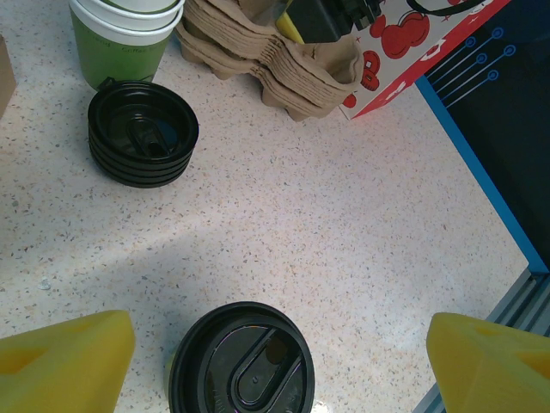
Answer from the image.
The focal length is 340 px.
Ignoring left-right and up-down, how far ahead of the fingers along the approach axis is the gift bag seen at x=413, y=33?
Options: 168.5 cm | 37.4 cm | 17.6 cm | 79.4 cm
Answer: 37.4 cm
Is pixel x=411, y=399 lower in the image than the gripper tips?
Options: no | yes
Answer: yes
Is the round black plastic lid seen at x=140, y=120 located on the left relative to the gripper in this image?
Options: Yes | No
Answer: Yes
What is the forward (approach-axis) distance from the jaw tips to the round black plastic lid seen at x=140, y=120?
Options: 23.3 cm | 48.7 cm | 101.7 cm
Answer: 23.3 cm
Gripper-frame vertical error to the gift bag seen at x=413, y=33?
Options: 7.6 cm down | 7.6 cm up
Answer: 7.6 cm up
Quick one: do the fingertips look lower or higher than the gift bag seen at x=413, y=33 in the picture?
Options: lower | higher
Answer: lower
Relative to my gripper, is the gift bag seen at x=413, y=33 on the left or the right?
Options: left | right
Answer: right
